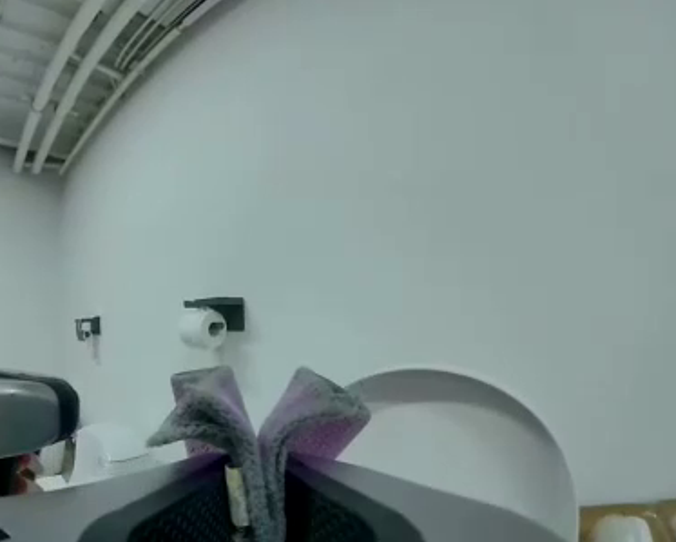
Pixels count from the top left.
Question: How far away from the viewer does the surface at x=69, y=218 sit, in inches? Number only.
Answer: 59.1

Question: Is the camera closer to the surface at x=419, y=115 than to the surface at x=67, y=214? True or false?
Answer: True.

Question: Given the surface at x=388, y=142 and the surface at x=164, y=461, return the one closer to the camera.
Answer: surface at x=388, y=142

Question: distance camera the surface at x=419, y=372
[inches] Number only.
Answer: 11.1

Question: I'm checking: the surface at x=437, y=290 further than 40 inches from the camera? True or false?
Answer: False.

